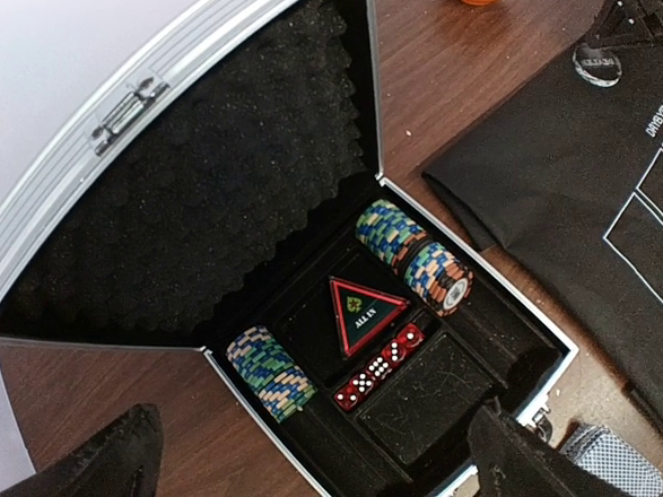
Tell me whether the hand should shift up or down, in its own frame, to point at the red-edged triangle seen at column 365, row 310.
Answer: down
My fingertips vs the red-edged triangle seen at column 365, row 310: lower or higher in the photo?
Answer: lower
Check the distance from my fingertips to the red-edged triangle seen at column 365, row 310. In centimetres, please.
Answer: 20.1 centimetres
